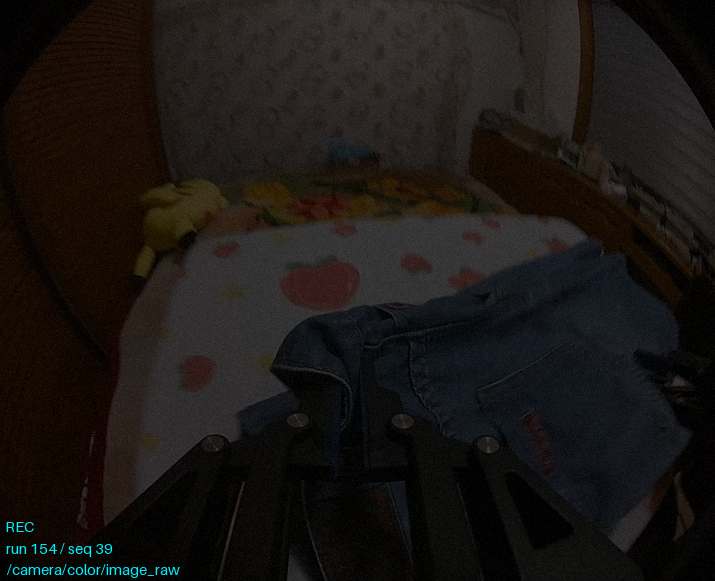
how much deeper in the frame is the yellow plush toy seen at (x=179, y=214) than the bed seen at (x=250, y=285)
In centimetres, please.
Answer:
43.6
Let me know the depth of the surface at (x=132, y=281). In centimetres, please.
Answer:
66.4
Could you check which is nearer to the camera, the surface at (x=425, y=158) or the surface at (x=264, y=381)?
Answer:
surface at (x=264, y=381)
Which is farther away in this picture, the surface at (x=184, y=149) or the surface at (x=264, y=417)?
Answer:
surface at (x=184, y=149)
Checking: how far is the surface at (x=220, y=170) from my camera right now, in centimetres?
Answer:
181.9
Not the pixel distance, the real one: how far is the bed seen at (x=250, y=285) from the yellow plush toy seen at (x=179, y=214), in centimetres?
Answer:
66.0
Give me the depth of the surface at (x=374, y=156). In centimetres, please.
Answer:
185.8
